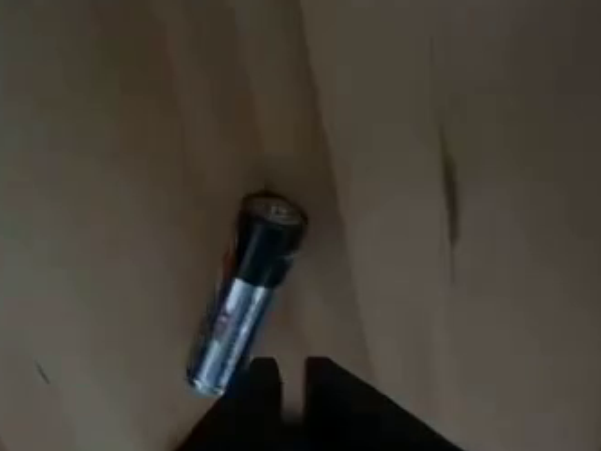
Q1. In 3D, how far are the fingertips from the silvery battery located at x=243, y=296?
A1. around 2.2 cm

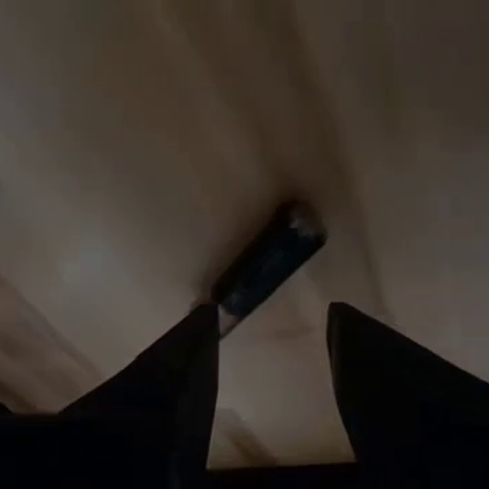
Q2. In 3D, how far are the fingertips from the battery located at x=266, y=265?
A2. around 1.5 cm

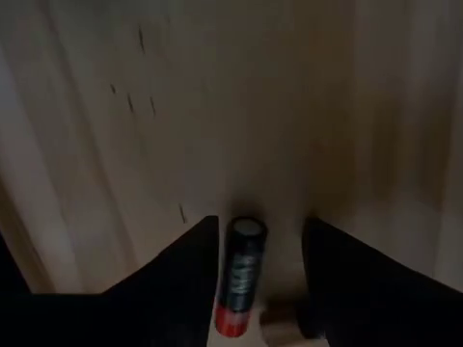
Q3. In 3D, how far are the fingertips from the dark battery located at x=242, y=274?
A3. around 1.7 cm

